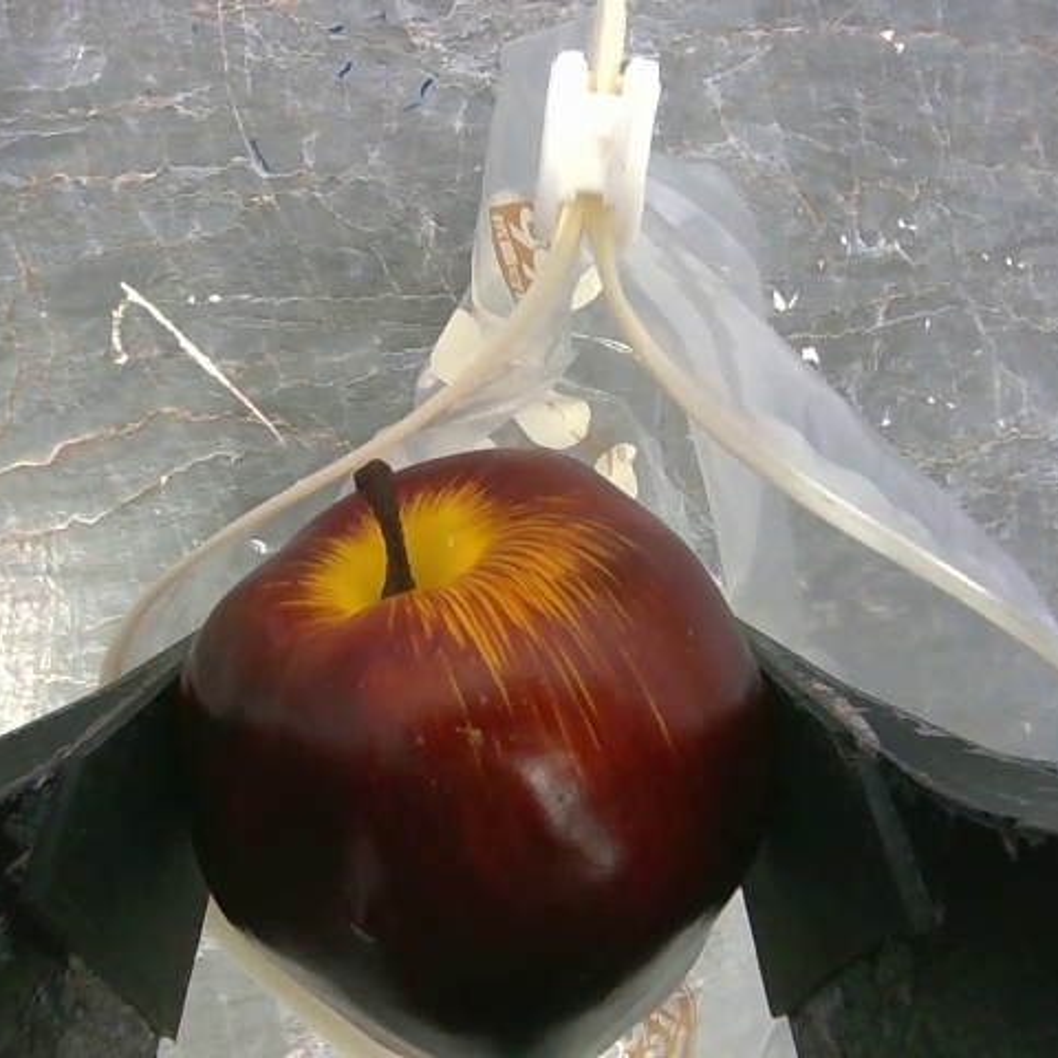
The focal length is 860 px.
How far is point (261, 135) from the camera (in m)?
0.278
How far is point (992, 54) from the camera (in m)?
0.375
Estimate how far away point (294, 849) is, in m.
0.090
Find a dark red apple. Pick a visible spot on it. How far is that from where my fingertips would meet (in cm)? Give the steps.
Where the fingertips would meet: pixel (473, 638), depth ~ 14.9 cm
Dark red apple: pixel (477, 754), depth ~ 8.6 cm
Forward = object depth - fingertip depth = 8.6 - 14.9 = -6.3 cm
Right of the fingertips ~ 0.1 cm
Down from the fingertips ~ 0.3 cm
Distance = sqrt(forward**2 + right**2 + down**2) = sqrt((-6.3)**2 + 0.1**2 + 0.3**2) = 6.3 cm
